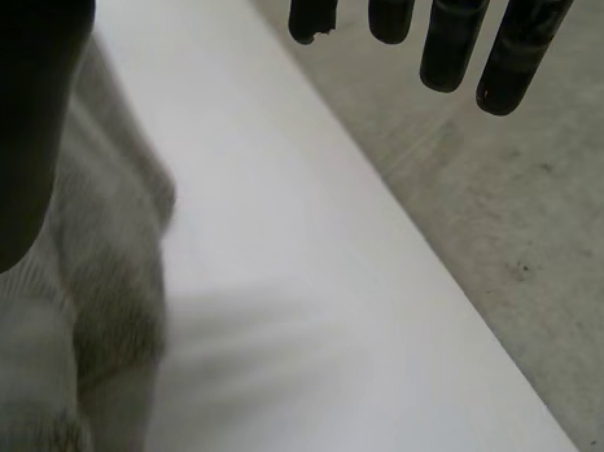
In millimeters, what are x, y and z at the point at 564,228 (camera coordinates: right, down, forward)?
(292, 3, 570)

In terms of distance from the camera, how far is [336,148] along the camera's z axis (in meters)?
0.660

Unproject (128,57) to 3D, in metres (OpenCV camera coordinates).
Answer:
(-0.158, -0.155, 0.460)

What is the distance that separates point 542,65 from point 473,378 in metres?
0.360

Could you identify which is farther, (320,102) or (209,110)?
(320,102)

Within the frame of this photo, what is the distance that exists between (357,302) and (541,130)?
31.4cm

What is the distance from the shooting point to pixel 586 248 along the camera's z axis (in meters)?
0.556

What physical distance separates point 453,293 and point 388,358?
200mm

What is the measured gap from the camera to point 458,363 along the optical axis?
20.06 inches

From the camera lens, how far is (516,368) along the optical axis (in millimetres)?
591

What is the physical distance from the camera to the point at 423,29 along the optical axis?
66.9 centimetres

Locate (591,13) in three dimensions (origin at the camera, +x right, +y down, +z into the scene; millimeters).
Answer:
(316, -232, 552)

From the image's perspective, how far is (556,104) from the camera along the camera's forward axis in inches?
22.59

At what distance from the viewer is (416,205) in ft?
2.222

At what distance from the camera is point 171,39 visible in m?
0.546

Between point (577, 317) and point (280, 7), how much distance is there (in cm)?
62.2

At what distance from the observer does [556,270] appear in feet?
1.885

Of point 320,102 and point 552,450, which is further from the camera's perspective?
point 320,102

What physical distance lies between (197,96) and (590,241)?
443 millimetres

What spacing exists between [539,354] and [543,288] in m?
0.075
